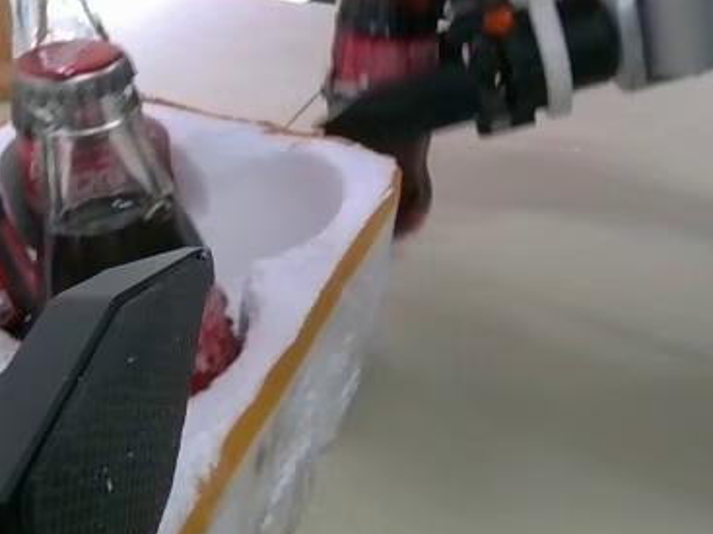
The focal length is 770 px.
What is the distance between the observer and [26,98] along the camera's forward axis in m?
0.184

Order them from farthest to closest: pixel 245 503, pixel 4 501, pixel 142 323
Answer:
pixel 245 503 → pixel 142 323 → pixel 4 501

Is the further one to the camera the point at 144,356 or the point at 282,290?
the point at 282,290

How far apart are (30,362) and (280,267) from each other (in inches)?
7.36

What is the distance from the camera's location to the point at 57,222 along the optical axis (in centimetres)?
20.2

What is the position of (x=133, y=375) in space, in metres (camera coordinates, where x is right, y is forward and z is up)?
(-0.022, 0.077, -0.011)

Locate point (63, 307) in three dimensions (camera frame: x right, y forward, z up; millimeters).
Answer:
(-29, 78, -4)

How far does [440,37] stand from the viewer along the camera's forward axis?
1.118 ft

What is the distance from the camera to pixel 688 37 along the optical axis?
1.062ft

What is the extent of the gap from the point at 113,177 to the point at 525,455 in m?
0.198

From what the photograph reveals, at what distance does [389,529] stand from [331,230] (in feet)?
0.371

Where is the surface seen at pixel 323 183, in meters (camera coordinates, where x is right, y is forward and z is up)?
(-0.012, 0.298, 0.032)

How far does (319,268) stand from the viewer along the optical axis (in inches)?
10.03

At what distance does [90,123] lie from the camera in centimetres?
19.0

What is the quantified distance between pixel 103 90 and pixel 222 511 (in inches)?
4.43

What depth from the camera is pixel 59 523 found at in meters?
0.064

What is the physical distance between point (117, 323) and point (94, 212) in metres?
0.136

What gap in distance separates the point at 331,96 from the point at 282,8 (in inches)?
17.37

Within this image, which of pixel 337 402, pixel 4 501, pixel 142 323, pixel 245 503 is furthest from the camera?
pixel 337 402

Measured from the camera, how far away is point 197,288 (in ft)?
0.320

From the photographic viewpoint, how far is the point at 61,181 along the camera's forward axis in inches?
7.76

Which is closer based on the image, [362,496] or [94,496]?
[94,496]

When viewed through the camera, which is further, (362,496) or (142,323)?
(362,496)
